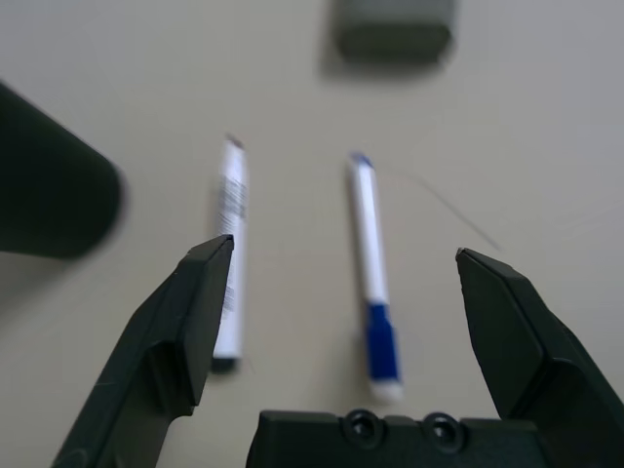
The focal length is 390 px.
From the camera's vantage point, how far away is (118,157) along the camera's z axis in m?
0.22

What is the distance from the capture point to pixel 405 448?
0.06 meters

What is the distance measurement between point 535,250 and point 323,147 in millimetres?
115

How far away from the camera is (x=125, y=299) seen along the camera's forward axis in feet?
0.66

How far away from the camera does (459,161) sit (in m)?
0.19

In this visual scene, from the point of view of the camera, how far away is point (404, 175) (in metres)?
0.20

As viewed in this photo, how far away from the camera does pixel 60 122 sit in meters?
0.23

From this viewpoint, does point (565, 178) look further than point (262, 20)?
No

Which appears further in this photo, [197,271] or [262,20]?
[262,20]

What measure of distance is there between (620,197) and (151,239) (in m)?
0.23

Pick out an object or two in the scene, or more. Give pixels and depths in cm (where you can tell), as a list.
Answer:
- blue-capped marker [370,264]: 18.7 cm
- black-capped marker [235,264]

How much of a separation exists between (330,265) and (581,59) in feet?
0.55

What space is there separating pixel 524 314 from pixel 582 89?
165 mm

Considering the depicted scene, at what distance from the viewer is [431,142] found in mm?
197

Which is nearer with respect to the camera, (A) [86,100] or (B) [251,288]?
(B) [251,288]

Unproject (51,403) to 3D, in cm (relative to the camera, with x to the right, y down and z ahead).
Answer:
(-13.2, 8.5, 19.3)

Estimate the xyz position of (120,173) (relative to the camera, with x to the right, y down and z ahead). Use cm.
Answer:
(-10.8, -3.6, 21.7)

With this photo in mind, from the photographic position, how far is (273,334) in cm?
18.6
